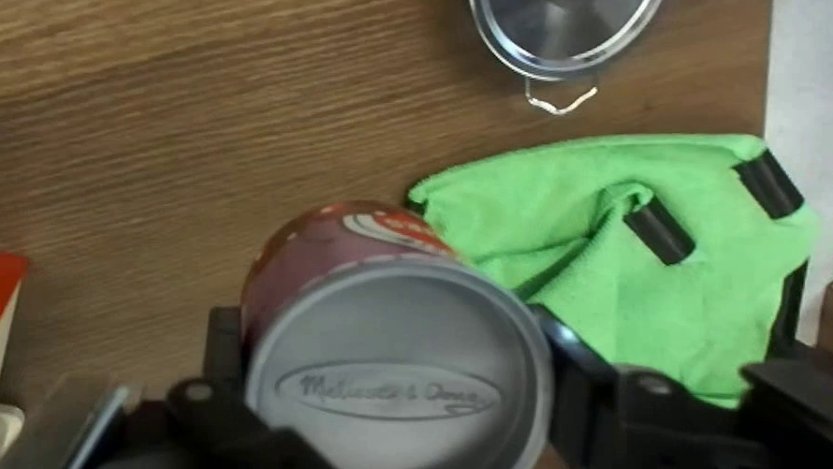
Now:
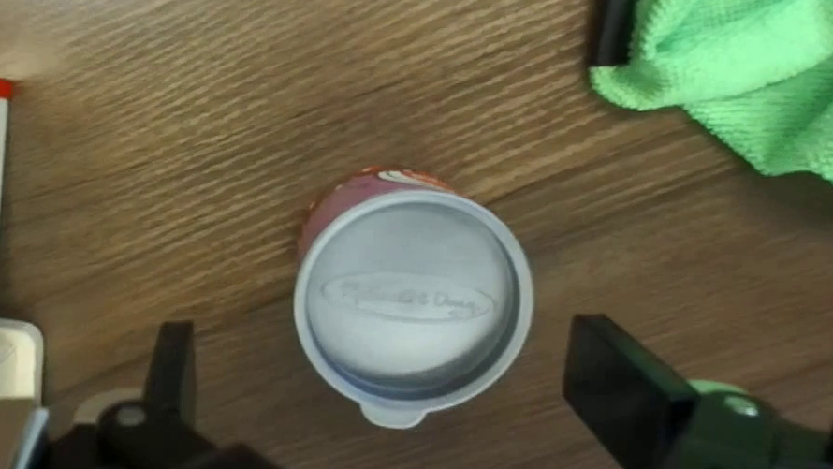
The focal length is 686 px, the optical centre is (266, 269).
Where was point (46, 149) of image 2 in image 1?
[43, 299]
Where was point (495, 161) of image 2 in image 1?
hidden
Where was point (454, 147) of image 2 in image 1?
hidden
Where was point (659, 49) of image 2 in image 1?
hidden
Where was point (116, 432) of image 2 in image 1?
on the gripper
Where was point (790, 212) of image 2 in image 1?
hidden
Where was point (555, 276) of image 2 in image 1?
hidden
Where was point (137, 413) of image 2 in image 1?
on the gripper
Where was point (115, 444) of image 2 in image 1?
on the gripper
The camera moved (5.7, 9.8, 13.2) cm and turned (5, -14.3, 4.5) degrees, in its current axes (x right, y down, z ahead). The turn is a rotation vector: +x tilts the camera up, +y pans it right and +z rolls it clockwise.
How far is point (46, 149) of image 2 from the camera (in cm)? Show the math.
Match in image 1: (43, 299)
Lens distortion: small
With the camera's turn undone = (43, 299) rotated by (-5, 14.3, -4.5) degrees = (226, 367)
Disparity in y = 367 - 149 = 218 px
Pixels from centre = 367 - 269 = 98 px
Depth = (focal length × move down - pixels from centre × move ahead) / disparity = (686 × 9.8 - 98 × 13.2) / 218 = (6722.8 - 1293.6) / 218 = 5429.2 / 218 = 24.9 cm
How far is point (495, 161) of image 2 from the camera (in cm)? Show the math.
Match in image 1: hidden, so can't triangulate
Depth ≈ 23.9 cm
